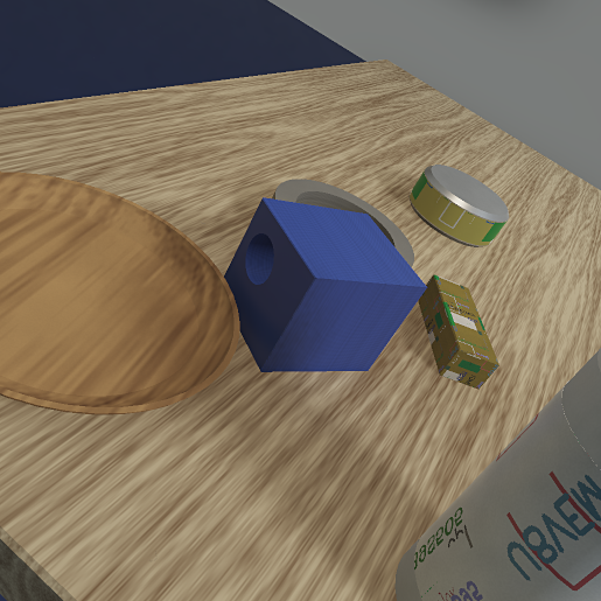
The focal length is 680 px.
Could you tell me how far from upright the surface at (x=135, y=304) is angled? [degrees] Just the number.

90

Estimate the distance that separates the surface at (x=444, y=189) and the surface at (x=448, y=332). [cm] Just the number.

20

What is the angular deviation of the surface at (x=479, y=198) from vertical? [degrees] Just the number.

90

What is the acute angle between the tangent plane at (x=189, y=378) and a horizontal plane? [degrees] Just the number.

32

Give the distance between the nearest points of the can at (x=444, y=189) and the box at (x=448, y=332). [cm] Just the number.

12

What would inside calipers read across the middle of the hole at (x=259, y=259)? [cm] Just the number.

3

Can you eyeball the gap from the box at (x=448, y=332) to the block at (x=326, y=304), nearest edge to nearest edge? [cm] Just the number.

5

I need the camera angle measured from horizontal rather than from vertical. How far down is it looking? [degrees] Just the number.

31

